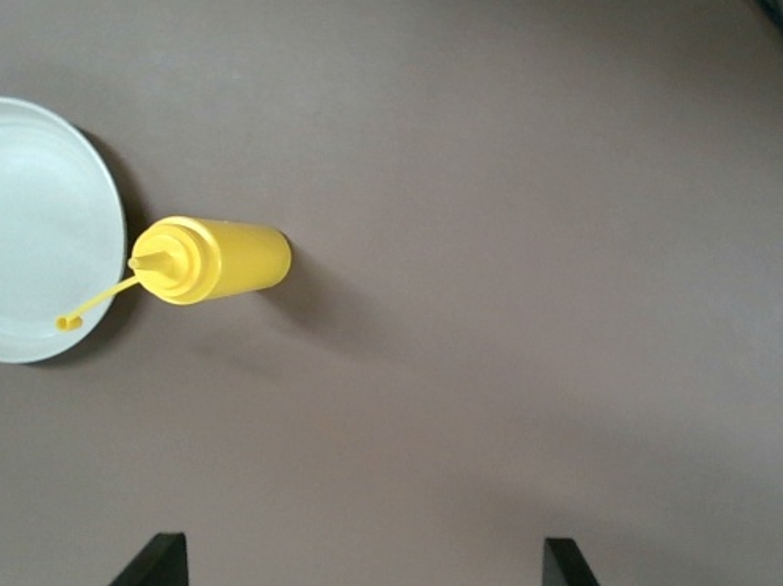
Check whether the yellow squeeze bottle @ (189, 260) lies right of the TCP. No
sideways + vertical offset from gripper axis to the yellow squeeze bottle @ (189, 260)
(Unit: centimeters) Move the gripper 10.3 cm left and 7.8 cm up.
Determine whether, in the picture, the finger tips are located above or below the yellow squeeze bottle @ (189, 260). The finger tips appear below the yellow squeeze bottle @ (189, 260) in the picture.
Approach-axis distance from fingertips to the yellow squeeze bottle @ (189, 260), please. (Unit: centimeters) Around 16.2 cm forward.
